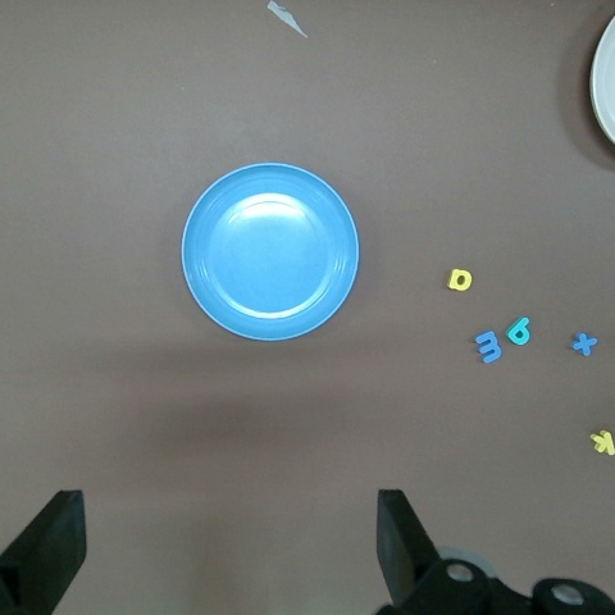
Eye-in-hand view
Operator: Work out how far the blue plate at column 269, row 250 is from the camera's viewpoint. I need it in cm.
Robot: About 57.0 centimeters
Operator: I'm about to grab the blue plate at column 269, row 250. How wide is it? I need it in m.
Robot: About 0.196 meters
